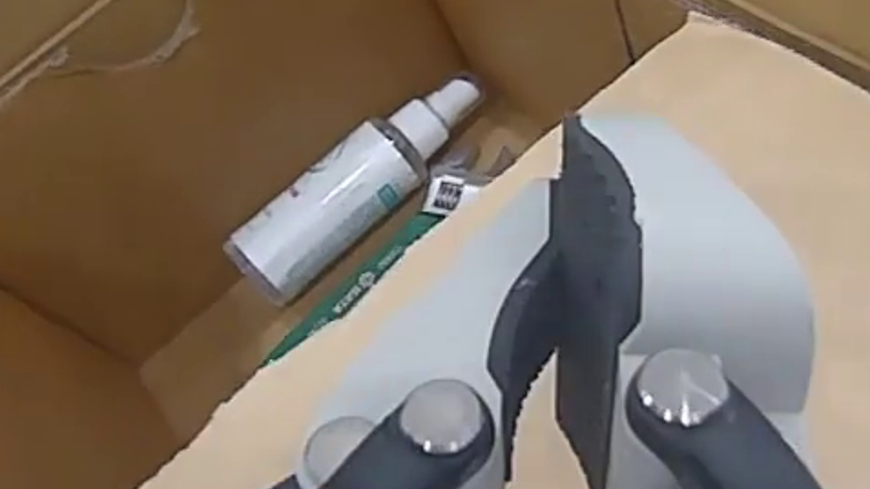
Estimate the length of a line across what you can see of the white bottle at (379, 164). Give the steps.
Real span ≈ 13.7 cm
Edge pixels: (251, 277), (474, 81)
Span in pixels = √((474 − 251)² + (277 − 81)²) = 297 px
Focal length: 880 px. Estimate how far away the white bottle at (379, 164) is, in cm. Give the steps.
Depth = focal length × real span ÷ span in pixels = 880 × 13.7 ÷ 297 = 40.6 cm
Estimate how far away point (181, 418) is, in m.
0.39
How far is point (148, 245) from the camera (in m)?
0.38
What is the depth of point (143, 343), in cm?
40.6
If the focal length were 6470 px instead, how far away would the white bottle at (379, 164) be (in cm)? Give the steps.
Depth = focal length × real span ÷ span in pixels = 6470 × 13.7 ÷ 297 = 298.4 cm
